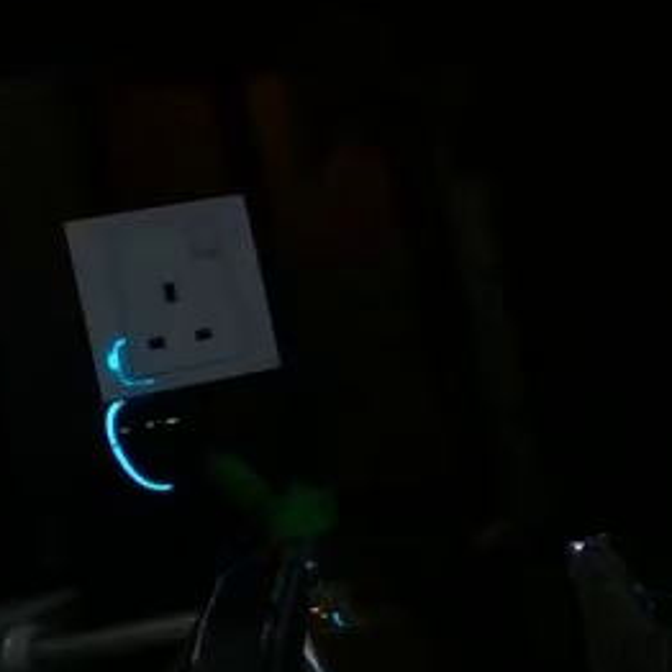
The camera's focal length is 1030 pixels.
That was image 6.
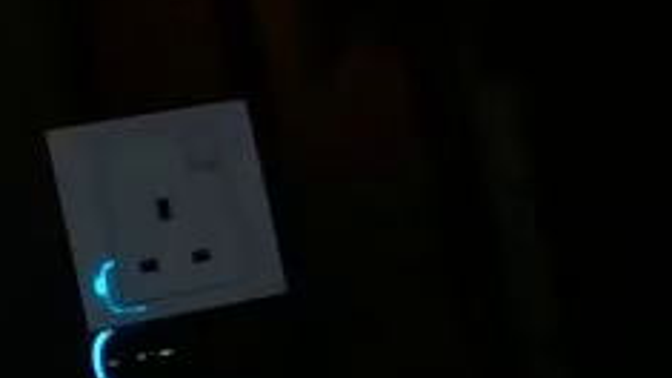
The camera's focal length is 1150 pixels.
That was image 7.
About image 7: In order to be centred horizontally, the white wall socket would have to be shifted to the right.
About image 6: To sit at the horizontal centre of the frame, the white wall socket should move right.
